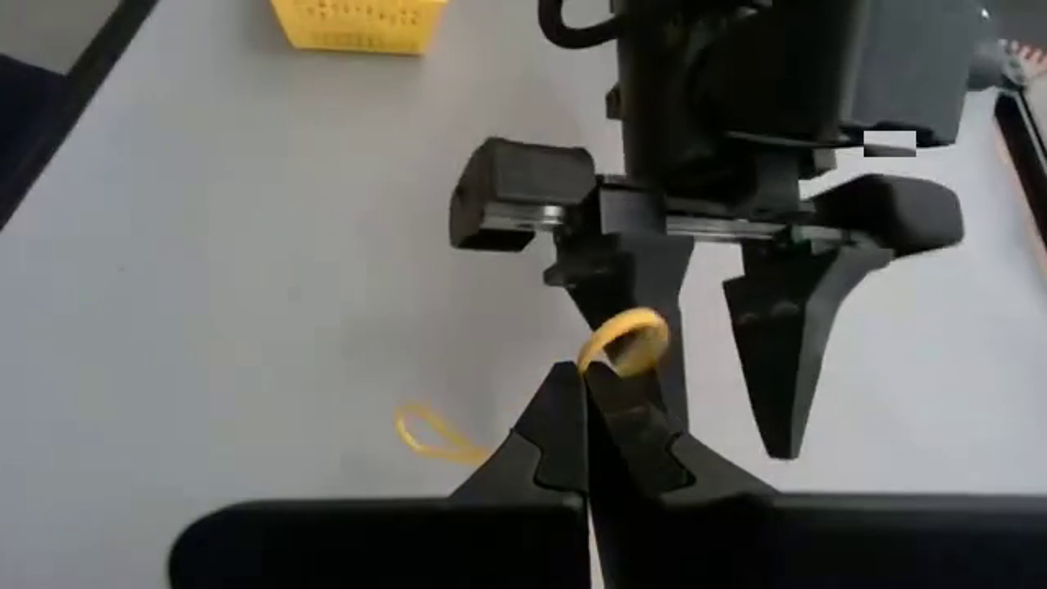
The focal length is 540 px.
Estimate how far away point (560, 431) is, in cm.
7.4
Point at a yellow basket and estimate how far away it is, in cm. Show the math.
Pixel: (339, 25)
Edge pixels: (283, 26), (434, 26)
Size in the image = 434 - 283 = 151 px
True size ≈ 9.3 cm
Distance from the camera = focal length × true size / size in the image = 540 × 9.3 / 151 = 33.3 cm
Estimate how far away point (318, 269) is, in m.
0.290
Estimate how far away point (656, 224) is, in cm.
15.3
